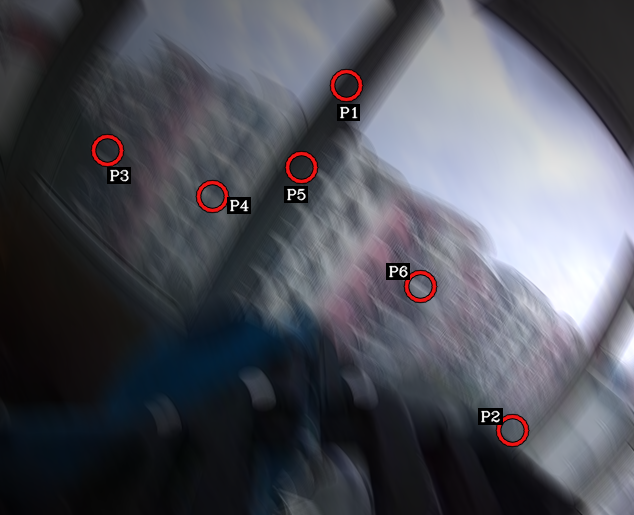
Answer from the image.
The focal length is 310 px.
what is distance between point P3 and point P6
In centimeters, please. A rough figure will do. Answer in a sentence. As the crow flies, point P3 to point P6 is 73 cm.
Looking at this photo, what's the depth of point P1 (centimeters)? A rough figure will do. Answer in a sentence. The camera is separated from point P1 by 46 cm.
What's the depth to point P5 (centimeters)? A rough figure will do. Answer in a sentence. The camera sees point P5 at a depth of 49 cm.
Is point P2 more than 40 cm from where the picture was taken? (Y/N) Y
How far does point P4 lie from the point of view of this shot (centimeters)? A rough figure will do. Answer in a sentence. Along the camera's viewing axis, point P4 is 55 cm out.
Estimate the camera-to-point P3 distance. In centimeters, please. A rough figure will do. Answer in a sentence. Point P3 sits 55 cm from the camera.
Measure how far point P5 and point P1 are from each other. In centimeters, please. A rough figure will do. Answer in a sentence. The distance from point P5 to point P1 is 16 cm.
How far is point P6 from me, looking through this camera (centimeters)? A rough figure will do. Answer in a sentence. From where the picture was taken, point P6 is about 56 cm away.
